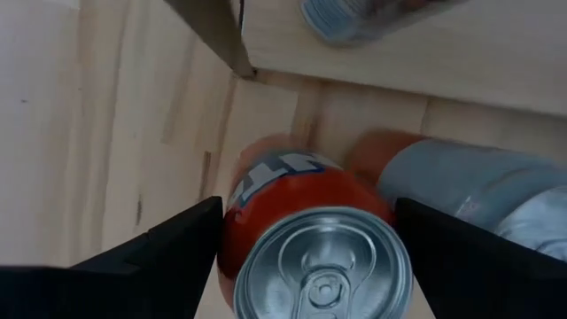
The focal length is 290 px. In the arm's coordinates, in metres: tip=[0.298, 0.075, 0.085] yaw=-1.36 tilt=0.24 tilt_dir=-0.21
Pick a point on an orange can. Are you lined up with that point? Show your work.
Orange can: pixel (309, 257)
Spot straight below the gripper: (311, 212)
Gap right in the picture: about -0.006 m
Gap up in the picture: about -0.005 m
Picture right, in the arm's axes = (cos(yaw), sin(yaw)) = (cos(-1.36), sin(-1.36)) = (0.209, -0.978)
Picture up, in the arm's axes = (-sin(yaw), cos(yaw)) = (0.978, 0.209)
Move = gap right * picture right + gap up * picture up = -0.006 * (0.209, -0.978) + (-0.005) * (0.978, 0.209) = (-0.006, 0.005) m
Target = tip + move = (0.298, 0.075) + (-0.006, 0.005) = (0.292, 0.080) m
Distance to move = sqrt((-0.006)^2 + 0.005^2) = 0.008 m
Lined up (within 0.02 m)? 0.008 < 0.02, so yes
